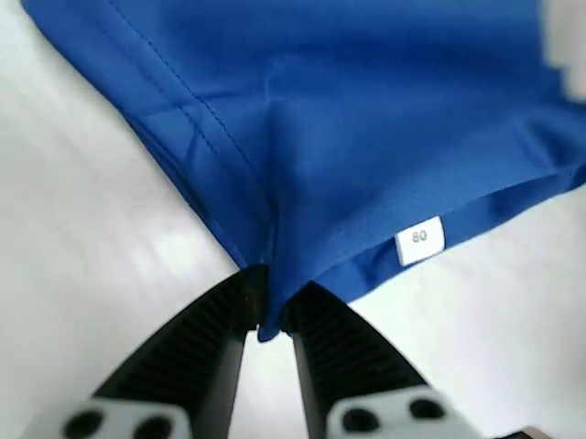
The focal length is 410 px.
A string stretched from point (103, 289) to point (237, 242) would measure 67 millimeters.
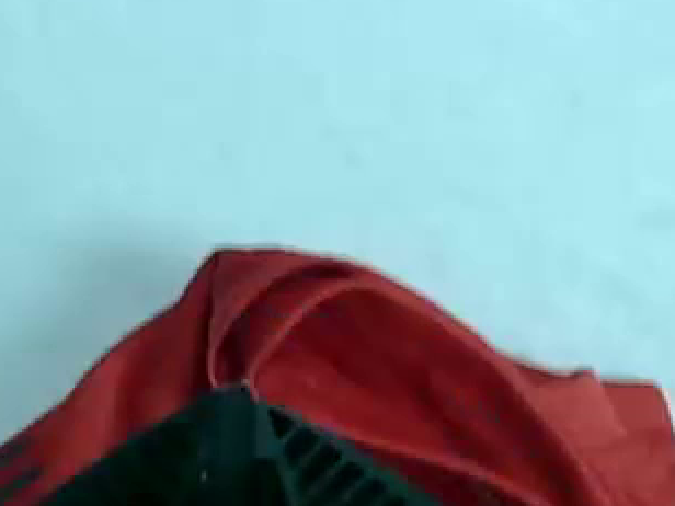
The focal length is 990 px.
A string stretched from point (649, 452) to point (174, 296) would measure 102 millimeters.
